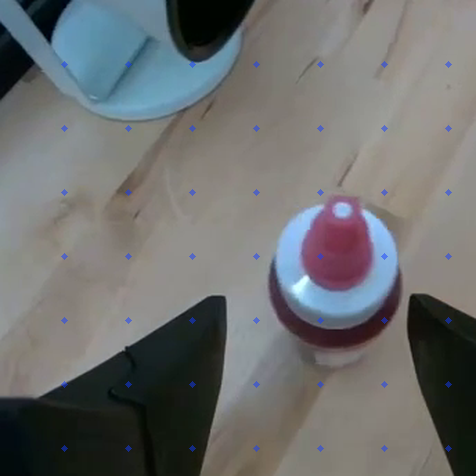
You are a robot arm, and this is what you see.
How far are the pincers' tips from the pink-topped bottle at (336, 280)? Around 1.3 centimetres to the pink-topped bottle at (336, 280).
